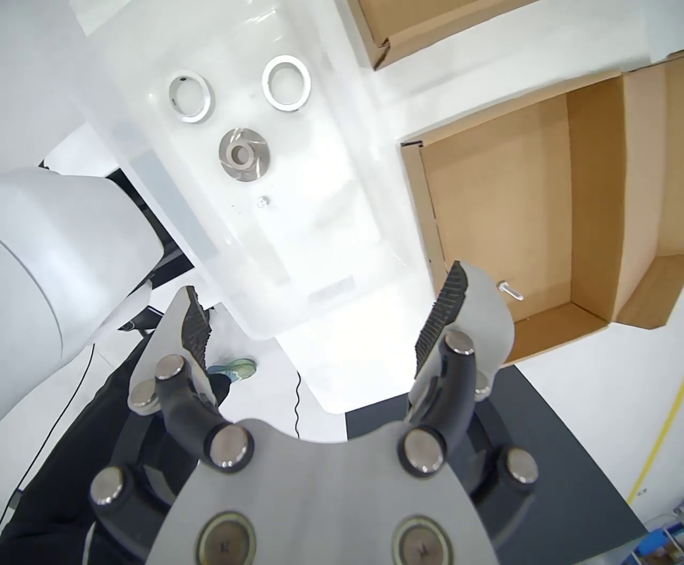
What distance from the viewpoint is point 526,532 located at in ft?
1.895

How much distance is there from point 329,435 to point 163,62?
1906 mm

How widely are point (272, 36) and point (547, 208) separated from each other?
1.260ft

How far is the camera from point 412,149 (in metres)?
0.252

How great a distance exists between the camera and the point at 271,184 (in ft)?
1.008

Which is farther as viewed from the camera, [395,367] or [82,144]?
[82,144]

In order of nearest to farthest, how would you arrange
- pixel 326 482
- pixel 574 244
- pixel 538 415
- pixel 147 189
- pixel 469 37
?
1. pixel 326 482
2. pixel 147 189
3. pixel 469 37
4. pixel 574 244
5. pixel 538 415

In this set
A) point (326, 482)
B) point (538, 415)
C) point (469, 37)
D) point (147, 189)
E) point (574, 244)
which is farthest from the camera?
point (538, 415)

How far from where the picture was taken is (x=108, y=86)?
258mm

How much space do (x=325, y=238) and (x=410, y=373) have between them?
0.920 feet

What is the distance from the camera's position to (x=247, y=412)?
157.0cm

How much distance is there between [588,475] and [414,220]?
0.916m

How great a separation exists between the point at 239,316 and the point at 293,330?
0.478ft

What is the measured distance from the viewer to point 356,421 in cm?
109.7

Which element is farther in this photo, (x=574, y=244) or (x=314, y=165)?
(x=574, y=244)

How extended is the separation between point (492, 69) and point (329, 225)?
9.87 inches

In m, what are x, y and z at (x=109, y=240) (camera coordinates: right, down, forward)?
(-0.265, -0.041, 0.309)

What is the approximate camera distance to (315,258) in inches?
13.86

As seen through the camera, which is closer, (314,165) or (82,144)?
(314,165)

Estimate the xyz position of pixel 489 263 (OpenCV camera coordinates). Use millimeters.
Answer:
(229, -14, 351)

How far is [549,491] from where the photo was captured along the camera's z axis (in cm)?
62.8

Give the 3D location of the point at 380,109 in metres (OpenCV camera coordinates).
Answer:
(0.058, -0.181, 0.275)

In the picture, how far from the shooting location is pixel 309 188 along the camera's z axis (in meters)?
0.311
